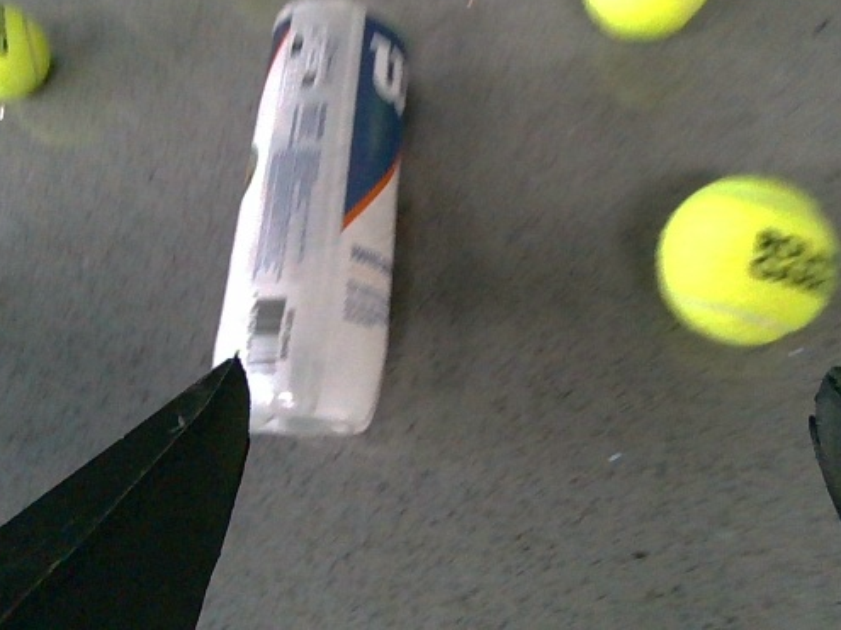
the yellow ball at (746, 255) breadth: 6.5 cm
width of the can: 6.9 cm
measured depth of the yellow ball at (746, 255): 24.2 cm
